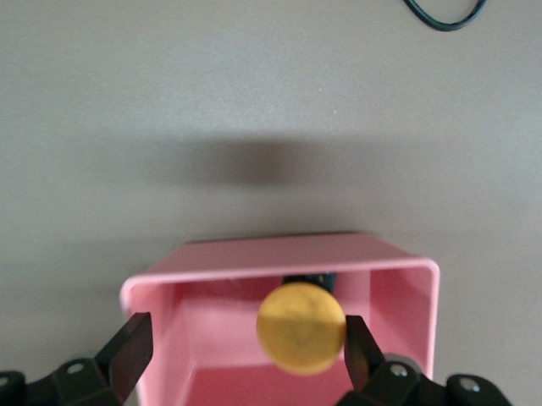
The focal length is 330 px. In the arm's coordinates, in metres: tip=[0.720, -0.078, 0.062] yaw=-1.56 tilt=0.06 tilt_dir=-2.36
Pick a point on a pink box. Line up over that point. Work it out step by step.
Pink box: at (279, 250)
Where the gripper would land: (252, 280)
Error right in the picture ≈ 0.016 m
Error up in the picture ≈ 0.029 m
Picture right, in the arm's axes = (cos(yaw), sin(yaw)) = (cos(-1.56), sin(-1.56)) = (0.011, -1.000)
Picture up, in the arm's axes = (-sin(yaw), cos(yaw)) = (1.000, 0.011)
Move = error right · picture right + error up · picture up = 0.016 · (0.011, -1.000) + 0.029 · (1.000, 0.011) = (0.029, -0.016) m
Target = tip + move = (0.720, -0.078) + (0.029, -0.016) = (0.749, -0.094) m
Distance to move = √(0.029² + (-0.016)²) = 0.033 m
Lined up before the move (within 0.02 m)? 0.033 ≥ 0.02, so no
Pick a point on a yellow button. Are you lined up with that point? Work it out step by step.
Yellow button: at (301, 329)
Where the gripper would land: (252, 280)
Error right in the picture ≈ 0.021 m
Error up in the picture ≈ 0.010 m (measured parallel to the ground, though from here the point appears below the landing spot)
Picture right, in the arm's axes = (cos(yaw), sin(yaw)) = (cos(-1.56), sin(-1.56)) = (0.011, -1.000)
Picture up, in the arm's axes = (-sin(yaw), cos(yaw)) = (1.000, 0.011)
Move = error right · picture right + error up · picture up = 0.021 · (0.011, -1.000) + 0.010 · (1.000, 0.011) = (0.010, -0.021) m
Target = tip + move = (0.720, -0.078) + (0.010, -0.021) = (0.730, -0.099) m
Distance to move = √(0.010² + (-0.021)²) = 0.023 m
Lined up (within 0.02 m)? 0.023 ≥ 0.02, so no
